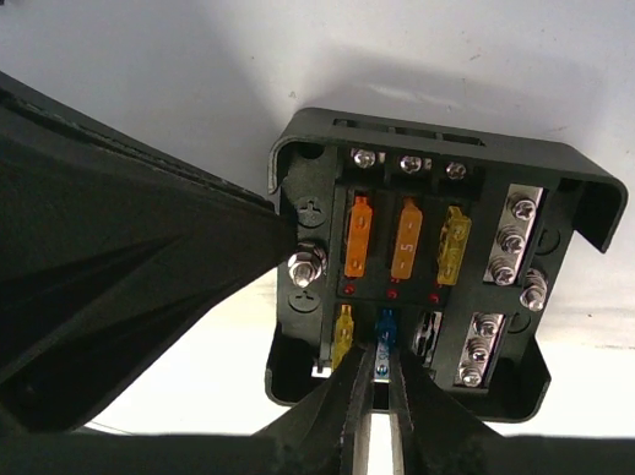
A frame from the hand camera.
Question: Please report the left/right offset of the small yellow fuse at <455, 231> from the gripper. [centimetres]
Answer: 2 centimetres right

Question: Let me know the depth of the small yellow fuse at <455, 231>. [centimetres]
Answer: Around 13 centimetres

